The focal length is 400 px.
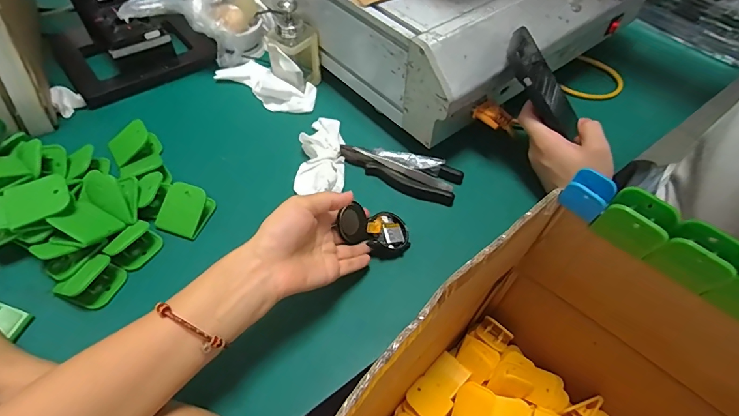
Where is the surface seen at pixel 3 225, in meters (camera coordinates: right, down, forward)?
(-0.349, 0.017, 0.383)

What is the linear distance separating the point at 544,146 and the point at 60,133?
23.60 inches

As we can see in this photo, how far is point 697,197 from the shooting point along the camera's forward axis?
0.486m

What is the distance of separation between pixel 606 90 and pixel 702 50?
21.6cm

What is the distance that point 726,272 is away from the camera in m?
0.286

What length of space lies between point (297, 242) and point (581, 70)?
54.1 cm

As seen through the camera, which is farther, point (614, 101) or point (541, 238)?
point (614, 101)

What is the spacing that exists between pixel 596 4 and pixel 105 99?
2.186 ft

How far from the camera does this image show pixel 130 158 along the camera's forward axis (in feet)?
1.605

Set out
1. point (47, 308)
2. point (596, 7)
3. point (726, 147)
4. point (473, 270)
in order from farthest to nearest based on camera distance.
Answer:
point (596, 7), point (726, 147), point (47, 308), point (473, 270)

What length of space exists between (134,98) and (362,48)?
335mm

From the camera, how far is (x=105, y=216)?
415mm

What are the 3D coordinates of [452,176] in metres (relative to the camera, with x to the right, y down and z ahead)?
(0.101, -0.038, 0.492)

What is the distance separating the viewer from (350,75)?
60.2 cm

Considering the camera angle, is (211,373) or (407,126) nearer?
(211,373)

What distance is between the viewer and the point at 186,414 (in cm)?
28.3

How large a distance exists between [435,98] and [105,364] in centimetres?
36.9

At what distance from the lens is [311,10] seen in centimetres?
56.1

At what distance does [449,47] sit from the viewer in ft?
1.383

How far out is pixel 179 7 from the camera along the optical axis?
54.1cm

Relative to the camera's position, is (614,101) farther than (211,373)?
Yes

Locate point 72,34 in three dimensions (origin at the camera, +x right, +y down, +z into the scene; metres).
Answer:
(-0.461, -0.268, 0.639)

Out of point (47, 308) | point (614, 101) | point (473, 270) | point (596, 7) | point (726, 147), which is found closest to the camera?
point (473, 270)
